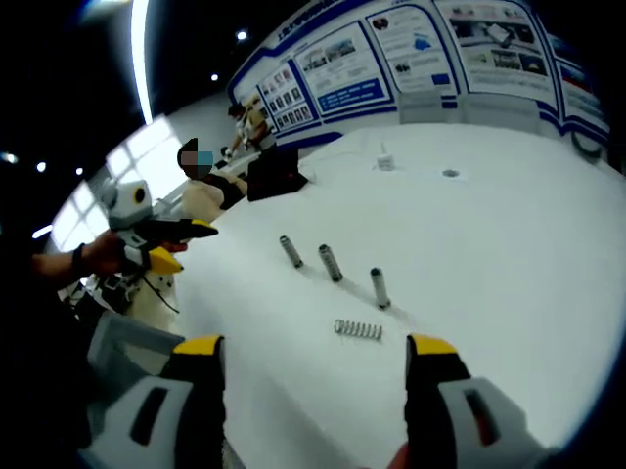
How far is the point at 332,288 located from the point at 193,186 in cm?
106.1

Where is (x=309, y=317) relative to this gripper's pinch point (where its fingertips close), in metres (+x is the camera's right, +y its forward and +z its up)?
(-0.012, 0.117, -0.031)

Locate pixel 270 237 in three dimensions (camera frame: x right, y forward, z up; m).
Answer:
(-0.099, 0.436, 0.009)

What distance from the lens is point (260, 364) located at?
208 mm

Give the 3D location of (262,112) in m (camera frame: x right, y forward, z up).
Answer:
(-1.016, 3.244, 2.448)

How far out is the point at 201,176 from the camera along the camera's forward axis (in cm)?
103.1

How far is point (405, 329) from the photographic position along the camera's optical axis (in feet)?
0.599

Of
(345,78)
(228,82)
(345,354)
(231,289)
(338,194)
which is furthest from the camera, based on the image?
(228,82)

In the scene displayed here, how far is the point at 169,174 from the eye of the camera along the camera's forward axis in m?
3.239

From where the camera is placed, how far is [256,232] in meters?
0.487

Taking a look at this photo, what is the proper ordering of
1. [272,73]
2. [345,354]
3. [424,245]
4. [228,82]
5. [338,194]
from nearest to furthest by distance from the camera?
[345,354] → [424,245] → [338,194] → [272,73] → [228,82]

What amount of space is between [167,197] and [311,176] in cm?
406.9

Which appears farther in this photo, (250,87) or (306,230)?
(250,87)

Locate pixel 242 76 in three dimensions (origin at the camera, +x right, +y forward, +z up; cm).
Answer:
(-143.2, 281.3, 319.3)

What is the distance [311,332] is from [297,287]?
0.081 meters

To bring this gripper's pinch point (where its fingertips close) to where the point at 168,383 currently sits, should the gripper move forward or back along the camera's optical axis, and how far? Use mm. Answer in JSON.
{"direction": "back", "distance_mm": 68}

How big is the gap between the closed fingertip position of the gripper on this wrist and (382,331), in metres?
0.099

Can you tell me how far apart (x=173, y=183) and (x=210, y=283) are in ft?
13.741

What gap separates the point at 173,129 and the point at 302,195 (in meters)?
4.428

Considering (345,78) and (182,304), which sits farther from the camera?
(345,78)

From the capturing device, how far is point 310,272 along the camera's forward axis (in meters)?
0.307

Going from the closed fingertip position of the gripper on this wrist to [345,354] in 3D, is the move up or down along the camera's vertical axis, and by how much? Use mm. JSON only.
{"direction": "down", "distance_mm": 54}

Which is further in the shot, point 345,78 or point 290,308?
point 345,78

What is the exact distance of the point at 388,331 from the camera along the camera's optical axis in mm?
189

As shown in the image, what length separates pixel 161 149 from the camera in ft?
9.780

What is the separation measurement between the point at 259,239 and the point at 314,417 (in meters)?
0.374

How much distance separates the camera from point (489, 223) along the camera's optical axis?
229mm
